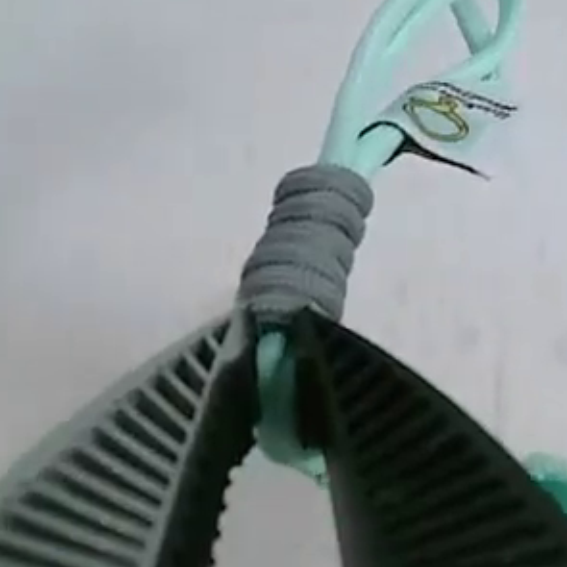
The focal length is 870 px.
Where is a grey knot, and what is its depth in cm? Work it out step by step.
Position in the image: (300, 262)
Edge pixels: (265, 231), (352, 255)
Apparent size = sqrt((352 - 265)**2 + (255 - 231)**2) = 90 px
True size ~ 1.5 cm
Depth = focal length * true size / apparent size = 870 * 1.5 / 90 = 14.5 cm
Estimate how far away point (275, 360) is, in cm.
13.4
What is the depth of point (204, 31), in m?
0.350
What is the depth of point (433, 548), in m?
0.089
